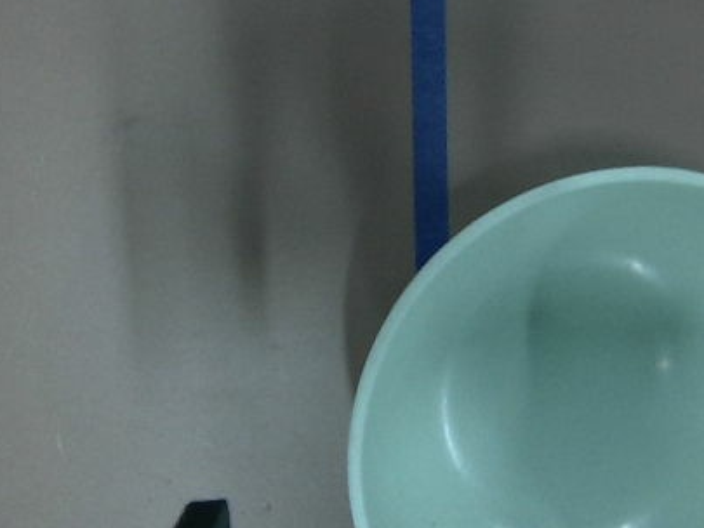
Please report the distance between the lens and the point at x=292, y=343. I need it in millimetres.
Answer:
roughly 223 millimetres
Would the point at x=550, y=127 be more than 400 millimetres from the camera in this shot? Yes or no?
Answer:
no
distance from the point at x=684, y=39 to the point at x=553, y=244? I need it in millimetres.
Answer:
roughly 70 millimetres
